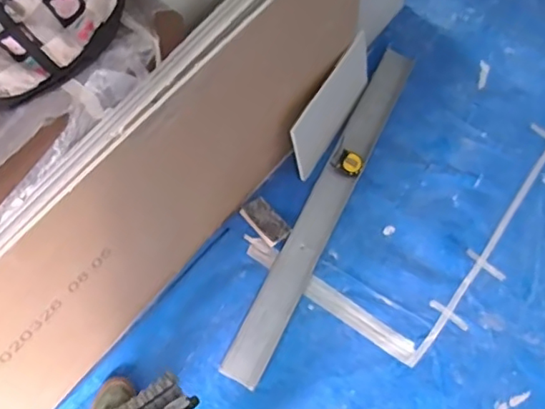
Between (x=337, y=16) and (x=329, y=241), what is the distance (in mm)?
583

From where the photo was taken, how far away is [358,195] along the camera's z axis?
1609mm

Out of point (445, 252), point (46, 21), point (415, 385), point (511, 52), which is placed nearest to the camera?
point (46, 21)

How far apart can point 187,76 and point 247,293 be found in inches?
25.89

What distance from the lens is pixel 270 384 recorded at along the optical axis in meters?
1.397

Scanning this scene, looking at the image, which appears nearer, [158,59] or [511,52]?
[158,59]

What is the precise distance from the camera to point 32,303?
1039mm

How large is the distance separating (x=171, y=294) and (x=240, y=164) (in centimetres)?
37.9

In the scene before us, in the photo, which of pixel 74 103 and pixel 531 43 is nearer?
pixel 74 103

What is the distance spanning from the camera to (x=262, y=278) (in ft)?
4.943

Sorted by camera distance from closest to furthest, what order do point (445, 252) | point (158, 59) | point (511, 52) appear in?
point (158, 59), point (445, 252), point (511, 52)

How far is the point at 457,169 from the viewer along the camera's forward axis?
1663 millimetres

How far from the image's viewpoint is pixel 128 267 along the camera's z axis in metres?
1.262

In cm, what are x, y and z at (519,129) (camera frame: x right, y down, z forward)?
(75.1, -22.9, 173.2)

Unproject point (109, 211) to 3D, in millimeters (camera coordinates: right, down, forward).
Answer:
(-309, 13, 1082)

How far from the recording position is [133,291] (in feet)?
4.424

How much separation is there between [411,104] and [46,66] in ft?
3.649

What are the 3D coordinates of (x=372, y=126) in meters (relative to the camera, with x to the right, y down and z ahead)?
(0.293, -0.230, 1.672)

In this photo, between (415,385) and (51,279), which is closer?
(51,279)

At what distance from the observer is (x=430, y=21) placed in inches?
75.08

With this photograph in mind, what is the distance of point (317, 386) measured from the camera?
55.97 inches

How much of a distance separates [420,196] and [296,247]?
395 millimetres

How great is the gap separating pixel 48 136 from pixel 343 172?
0.909 m
